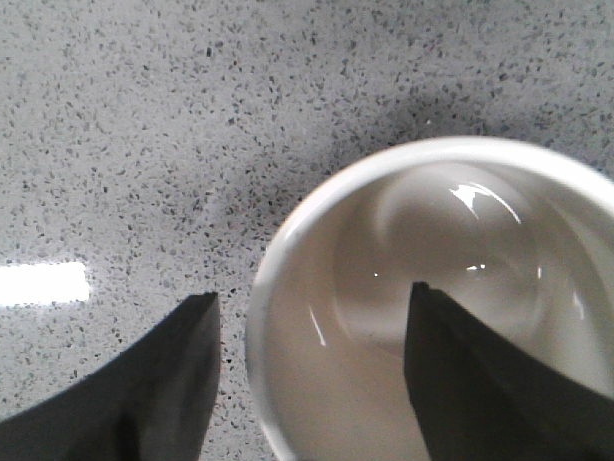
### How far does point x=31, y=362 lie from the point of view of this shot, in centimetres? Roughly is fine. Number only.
23

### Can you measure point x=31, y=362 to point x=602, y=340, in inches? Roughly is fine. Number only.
9

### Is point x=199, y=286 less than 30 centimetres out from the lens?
Yes.

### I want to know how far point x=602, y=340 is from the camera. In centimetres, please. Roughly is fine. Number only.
15

